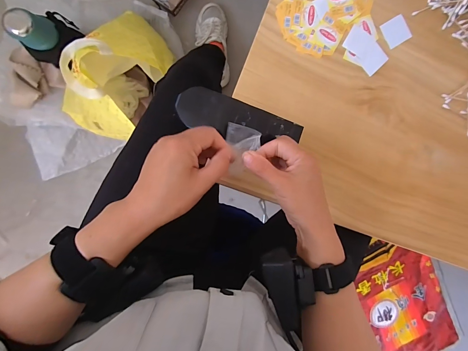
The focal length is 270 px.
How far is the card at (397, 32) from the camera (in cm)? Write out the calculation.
Opposite edges: (389, 19), (402, 43)
True size: about 4.1 cm
Size in the image = sqrt((402 - 389)^2 + (43 - 19)^2) = 27 px
Distance = focal length * true size / size in the image = 270 * 4.1 / 27 = 41.0 cm
